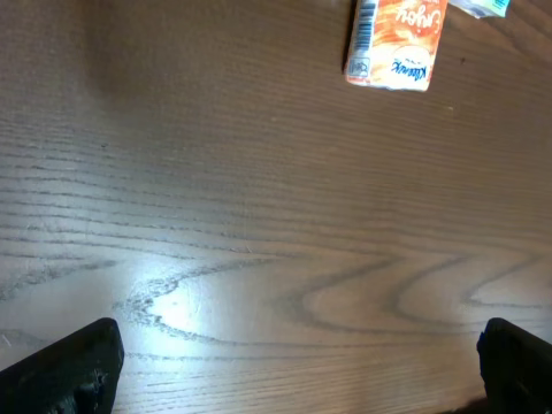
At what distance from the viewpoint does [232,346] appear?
0.290 m

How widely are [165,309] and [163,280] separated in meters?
0.023

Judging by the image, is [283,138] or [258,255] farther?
[258,255]

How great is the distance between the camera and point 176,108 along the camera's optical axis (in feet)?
0.725

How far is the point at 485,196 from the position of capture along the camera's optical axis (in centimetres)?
33.9

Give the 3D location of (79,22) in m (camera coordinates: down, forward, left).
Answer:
(-0.093, 0.192, 0.098)

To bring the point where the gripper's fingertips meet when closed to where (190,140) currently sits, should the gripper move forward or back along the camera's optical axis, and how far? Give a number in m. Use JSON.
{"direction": "forward", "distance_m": 0.135}

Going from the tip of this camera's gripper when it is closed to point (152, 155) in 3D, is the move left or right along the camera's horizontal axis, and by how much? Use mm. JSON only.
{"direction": "left", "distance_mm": 77}

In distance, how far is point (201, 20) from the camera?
21.1 centimetres

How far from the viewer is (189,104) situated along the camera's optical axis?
0.223 meters

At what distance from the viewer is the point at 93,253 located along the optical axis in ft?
0.756

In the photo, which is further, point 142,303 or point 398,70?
point 142,303

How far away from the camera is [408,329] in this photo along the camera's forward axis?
35.9cm

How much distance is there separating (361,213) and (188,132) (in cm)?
14.6

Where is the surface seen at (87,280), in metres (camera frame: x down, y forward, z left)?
(0.045, 0.234, 0.115)

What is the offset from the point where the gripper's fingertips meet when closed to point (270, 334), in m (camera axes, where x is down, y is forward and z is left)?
(0.068, 0.204, 0.008)

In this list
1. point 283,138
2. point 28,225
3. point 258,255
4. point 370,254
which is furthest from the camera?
point 370,254

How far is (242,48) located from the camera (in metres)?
0.223

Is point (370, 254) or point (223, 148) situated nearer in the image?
point (223, 148)

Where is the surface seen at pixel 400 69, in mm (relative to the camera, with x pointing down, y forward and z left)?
(-85, 226, -77)

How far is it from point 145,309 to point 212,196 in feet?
0.293

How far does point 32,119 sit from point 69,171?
0.103ft

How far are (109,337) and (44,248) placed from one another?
158 millimetres

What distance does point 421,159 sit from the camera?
298 millimetres

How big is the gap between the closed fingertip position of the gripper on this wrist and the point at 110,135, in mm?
169

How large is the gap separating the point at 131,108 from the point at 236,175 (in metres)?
0.073

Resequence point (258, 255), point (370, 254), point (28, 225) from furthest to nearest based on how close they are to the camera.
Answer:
point (370, 254) → point (258, 255) → point (28, 225)
